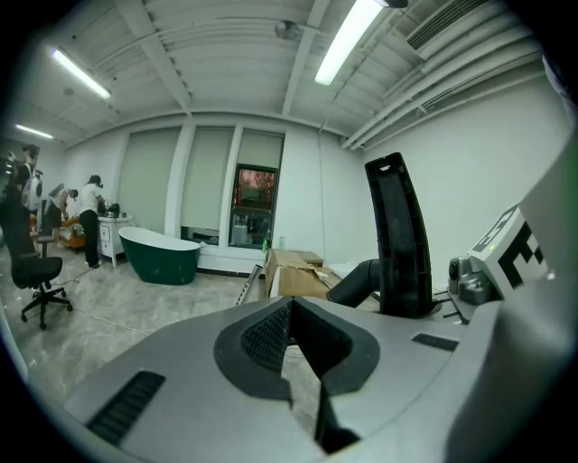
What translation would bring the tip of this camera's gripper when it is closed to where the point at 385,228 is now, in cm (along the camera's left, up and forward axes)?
(-9.4, 5.4, 2.1)

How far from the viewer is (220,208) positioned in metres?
2.077

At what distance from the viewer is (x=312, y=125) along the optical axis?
6.540 feet

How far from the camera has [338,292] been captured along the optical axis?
0.150m

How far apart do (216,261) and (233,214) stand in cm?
84.1

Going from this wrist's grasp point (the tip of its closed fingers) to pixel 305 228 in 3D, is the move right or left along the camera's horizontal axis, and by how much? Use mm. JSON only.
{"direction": "right", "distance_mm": 237}

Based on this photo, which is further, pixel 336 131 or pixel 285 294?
pixel 336 131

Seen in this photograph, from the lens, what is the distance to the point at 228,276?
6.757 ft

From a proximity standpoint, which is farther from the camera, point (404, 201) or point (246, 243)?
point (246, 243)

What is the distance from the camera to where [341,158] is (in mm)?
2289

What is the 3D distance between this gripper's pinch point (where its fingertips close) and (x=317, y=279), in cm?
111.3

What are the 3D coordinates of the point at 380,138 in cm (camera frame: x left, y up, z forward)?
(-156.6, 158.3, 186.2)

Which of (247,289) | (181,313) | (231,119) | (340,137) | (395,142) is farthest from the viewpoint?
(340,137)

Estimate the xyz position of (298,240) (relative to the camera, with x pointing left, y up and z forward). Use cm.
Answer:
(-12.5, -17.7, 223.1)

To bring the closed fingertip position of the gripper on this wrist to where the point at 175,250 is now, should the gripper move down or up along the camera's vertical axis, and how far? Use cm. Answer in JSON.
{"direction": "down", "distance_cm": 21.4}

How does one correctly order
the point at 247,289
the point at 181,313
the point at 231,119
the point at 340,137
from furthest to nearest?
1. the point at 340,137
2. the point at 231,119
3. the point at 181,313
4. the point at 247,289

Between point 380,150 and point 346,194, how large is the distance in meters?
1.014

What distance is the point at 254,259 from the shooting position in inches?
83.48

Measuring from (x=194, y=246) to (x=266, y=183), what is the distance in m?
1.555

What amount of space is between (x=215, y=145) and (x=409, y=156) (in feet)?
10.095

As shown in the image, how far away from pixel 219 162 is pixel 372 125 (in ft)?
8.357

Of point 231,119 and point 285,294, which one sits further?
point 231,119

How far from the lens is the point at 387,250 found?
0.404 feet

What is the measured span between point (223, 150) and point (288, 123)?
1251 millimetres

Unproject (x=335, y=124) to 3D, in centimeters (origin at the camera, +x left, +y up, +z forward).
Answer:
(-79.4, 187.5, 201.0)

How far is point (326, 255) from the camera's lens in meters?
2.316

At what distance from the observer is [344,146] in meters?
2.232
